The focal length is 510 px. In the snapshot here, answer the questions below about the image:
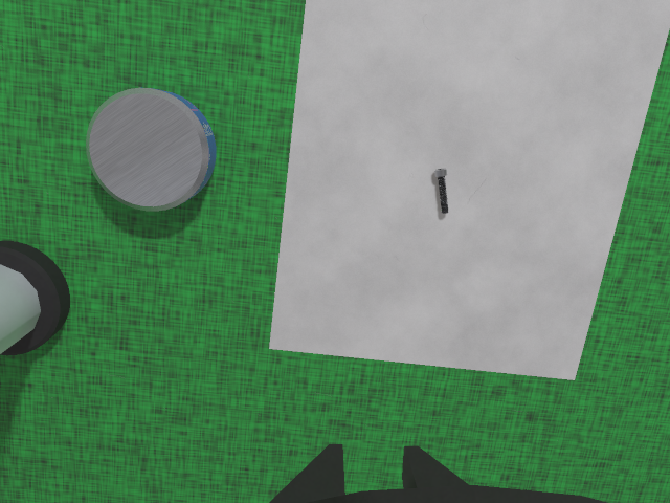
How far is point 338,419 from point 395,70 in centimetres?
29.4

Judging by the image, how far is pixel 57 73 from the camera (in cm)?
37.2

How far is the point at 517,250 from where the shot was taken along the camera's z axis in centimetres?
41.8

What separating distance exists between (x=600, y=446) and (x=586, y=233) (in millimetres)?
204

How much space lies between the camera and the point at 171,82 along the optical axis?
1.235 ft

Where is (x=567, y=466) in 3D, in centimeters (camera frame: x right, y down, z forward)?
(21.5, 19.9, 47.2)

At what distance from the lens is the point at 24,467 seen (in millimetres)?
453

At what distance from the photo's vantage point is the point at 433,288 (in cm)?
42.4

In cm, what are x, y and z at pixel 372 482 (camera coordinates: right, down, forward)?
(3.4, 21.2, 46.9)

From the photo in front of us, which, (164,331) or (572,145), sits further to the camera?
(164,331)

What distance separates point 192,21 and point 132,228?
16.2cm

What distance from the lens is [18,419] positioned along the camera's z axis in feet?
1.447

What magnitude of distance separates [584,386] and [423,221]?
0.693 ft

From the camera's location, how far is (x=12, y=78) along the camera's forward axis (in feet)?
1.220

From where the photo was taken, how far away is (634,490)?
482mm

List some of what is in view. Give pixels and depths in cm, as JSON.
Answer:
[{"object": "bolt", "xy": [442, 189], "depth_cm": 39.6}, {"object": "can", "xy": [150, 149], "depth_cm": 35.4}]

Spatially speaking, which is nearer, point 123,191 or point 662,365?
point 123,191
